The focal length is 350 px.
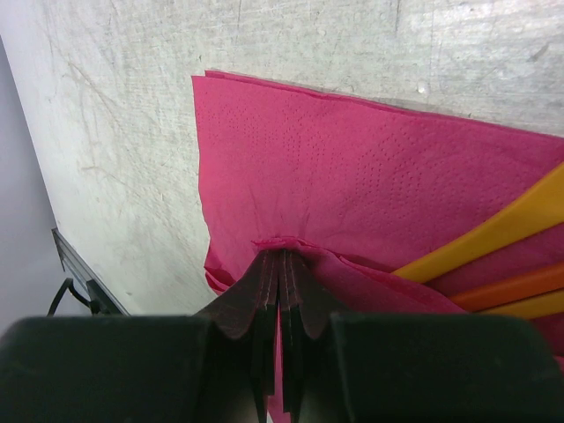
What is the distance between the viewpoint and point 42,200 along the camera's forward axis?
1.989 feet

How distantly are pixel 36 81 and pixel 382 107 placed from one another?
46.0 centimetres

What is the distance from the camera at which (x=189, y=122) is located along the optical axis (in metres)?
0.184

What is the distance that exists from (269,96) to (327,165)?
3.6cm

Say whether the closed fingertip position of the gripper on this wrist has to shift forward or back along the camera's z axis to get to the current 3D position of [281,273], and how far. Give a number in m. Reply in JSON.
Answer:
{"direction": "back", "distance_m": 0.032}

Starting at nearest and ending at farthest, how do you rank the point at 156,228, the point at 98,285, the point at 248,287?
1. the point at 248,287
2. the point at 156,228
3. the point at 98,285

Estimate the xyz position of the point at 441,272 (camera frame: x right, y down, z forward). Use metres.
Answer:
(0.047, 0.018, 0.101)

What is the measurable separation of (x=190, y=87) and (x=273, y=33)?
6.5 centimetres

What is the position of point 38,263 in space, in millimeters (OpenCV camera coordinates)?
(-445, 97, 632)

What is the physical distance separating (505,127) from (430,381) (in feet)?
0.244

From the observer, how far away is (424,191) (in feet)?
0.326

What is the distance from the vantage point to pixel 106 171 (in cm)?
31.1

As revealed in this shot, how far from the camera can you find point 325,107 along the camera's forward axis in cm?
11.5

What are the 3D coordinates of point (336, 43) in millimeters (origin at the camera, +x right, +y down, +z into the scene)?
(18, -52, 108)

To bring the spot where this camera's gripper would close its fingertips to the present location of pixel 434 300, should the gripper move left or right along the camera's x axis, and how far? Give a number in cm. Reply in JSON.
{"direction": "right", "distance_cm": 4.9}

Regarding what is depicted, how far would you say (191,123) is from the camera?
183 millimetres

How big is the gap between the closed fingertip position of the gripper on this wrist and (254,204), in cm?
2.4

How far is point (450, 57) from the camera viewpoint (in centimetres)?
8.6

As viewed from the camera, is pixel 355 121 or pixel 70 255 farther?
pixel 70 255

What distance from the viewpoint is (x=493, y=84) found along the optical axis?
0.266 ft

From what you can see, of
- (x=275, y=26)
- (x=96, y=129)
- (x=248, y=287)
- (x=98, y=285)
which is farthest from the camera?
(x=98, y=285)

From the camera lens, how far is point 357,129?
0.109m

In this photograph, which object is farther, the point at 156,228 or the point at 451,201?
the point at 156,228

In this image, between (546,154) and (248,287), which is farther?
(248,287)

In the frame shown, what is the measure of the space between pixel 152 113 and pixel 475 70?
18.3 centimetres

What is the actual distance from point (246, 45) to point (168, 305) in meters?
0.228

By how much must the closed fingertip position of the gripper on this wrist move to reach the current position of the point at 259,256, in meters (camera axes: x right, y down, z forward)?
(-0.005, -0.001, -0.017)
